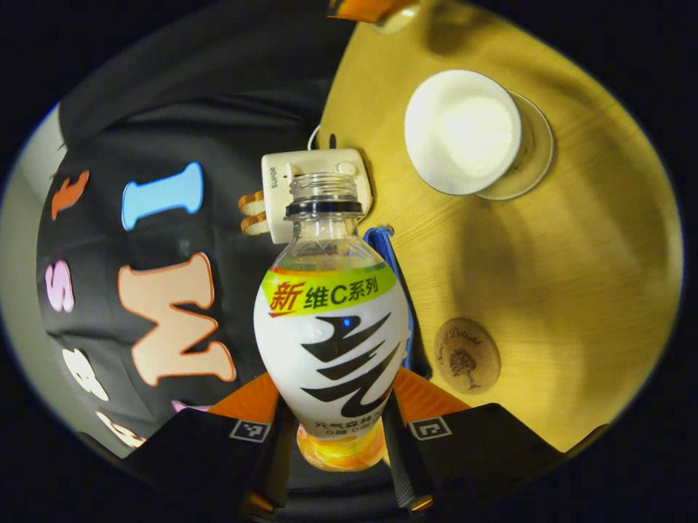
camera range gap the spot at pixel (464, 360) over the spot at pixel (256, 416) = 126 millimeters
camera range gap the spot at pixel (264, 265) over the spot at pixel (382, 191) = 197 millimeters
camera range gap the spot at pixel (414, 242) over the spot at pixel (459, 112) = 126 millimeters
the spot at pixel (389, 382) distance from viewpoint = 85 millimeters
